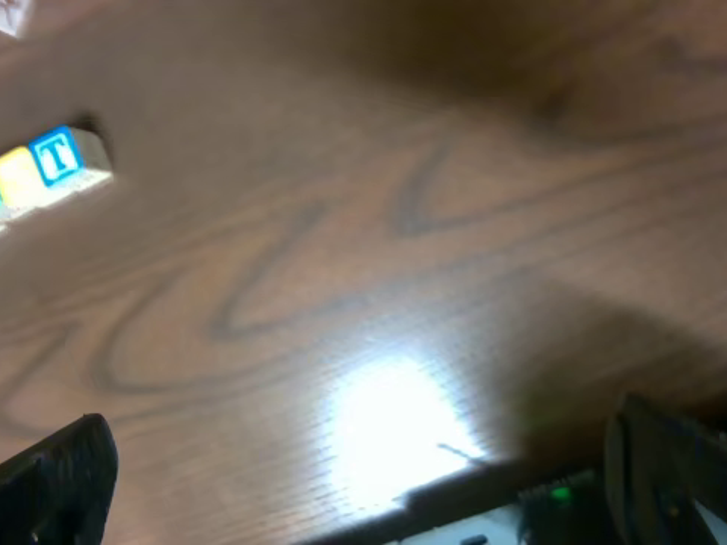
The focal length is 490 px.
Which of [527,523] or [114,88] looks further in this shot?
[114,88]

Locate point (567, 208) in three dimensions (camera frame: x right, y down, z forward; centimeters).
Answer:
(11.7, -3.7, 28.4)

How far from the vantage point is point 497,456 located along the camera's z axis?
0.993ft

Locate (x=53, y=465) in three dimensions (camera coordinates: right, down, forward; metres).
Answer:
(-0.049, 0.030, 0.076)

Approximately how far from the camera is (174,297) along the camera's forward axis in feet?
1.06

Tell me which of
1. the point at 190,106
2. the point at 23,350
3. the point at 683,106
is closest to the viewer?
the point at 683,106

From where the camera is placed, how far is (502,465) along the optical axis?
0.994 ft

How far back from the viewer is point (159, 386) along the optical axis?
33.2cm

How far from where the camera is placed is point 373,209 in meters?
0.30

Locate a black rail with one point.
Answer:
[599,485]

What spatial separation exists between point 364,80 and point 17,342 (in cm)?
30.4

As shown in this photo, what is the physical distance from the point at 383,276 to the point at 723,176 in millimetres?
195

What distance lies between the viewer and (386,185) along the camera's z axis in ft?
0.98

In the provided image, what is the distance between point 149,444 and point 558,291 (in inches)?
11.34

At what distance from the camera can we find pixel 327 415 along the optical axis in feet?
1.04

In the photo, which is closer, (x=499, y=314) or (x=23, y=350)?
(x=499, y=314)

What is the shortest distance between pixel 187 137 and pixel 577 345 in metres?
0.27

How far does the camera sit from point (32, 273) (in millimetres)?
338
